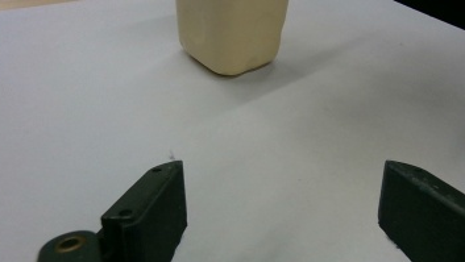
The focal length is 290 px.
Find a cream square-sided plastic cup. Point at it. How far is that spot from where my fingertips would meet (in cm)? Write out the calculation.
Where the fingertips would meet: pixel (283, 177), depth ≈ 11.4 cm
Cream square-sided plastic cup: pixel (229, 29), depth ≈ 23.5 cm
Ahead = object depth − fingertip depth = 23.5 − 11.4 = 12.1 cm
Right of the fingertips ≈ -3.4 cm
Down from the fingertips ≈ -11.4 cm
Straight-line distance = √(ahead² + right² + down²) = √(12.1² + (-3.4)² + (-11.4)²) = 17.0 cm
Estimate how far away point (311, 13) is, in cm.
42.7
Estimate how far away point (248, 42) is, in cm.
25.2
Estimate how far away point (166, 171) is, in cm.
9.0
